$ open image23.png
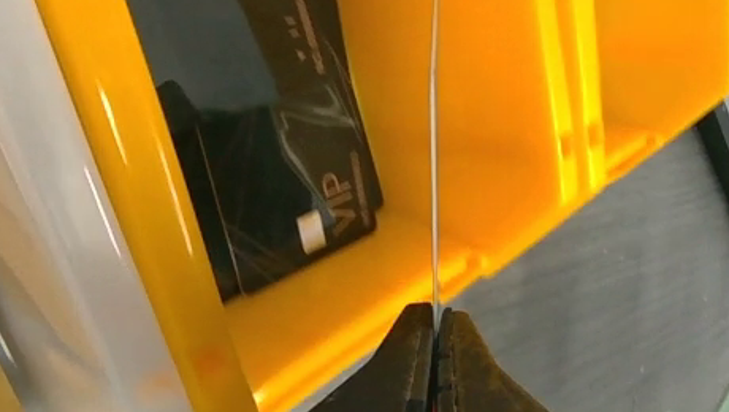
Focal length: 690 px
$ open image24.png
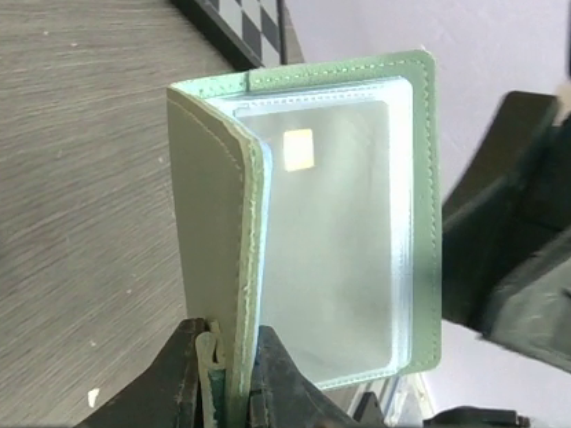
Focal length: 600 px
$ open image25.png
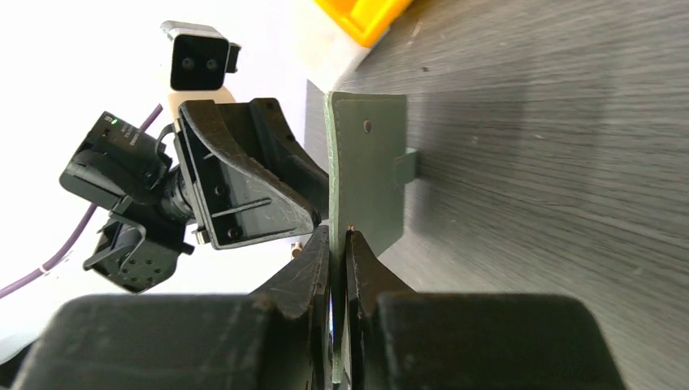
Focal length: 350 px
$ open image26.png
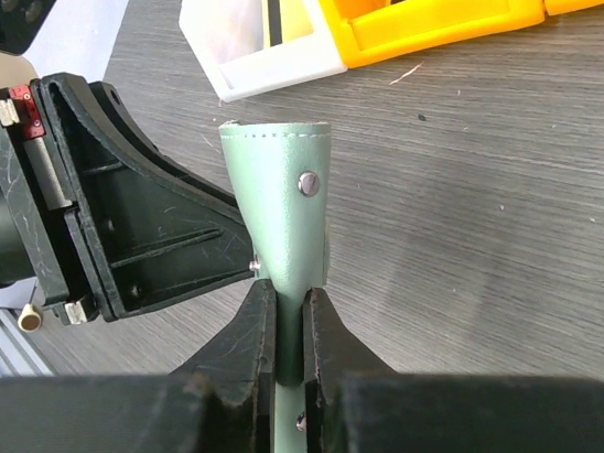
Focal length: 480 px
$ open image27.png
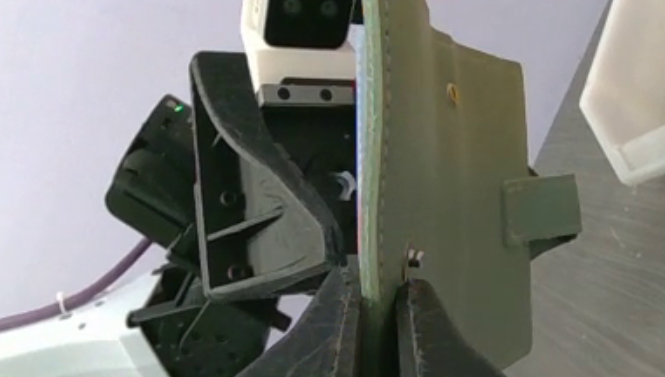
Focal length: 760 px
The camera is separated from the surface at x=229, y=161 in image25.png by 8.5 inches.
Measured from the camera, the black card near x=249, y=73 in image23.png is 7.6 inches away.
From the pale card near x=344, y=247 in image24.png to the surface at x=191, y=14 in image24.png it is 14.1 inches.
